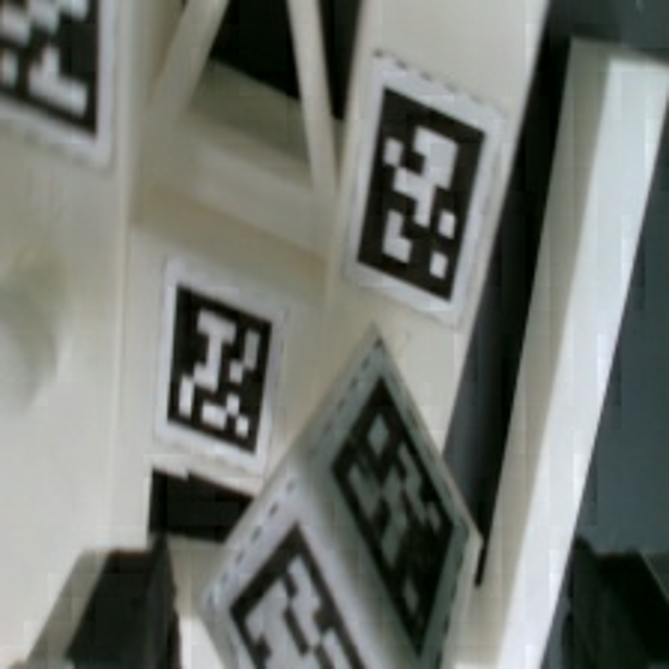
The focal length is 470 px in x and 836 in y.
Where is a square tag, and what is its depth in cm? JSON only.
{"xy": [222, 347], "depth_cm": 11.4}
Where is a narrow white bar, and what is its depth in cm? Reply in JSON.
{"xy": [613, 109], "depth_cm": 15.7}
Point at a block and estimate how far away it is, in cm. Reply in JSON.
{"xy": [359, 548], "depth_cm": 7.9}
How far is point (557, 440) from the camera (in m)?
0.19
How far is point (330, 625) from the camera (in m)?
0.08
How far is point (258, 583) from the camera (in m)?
0.08
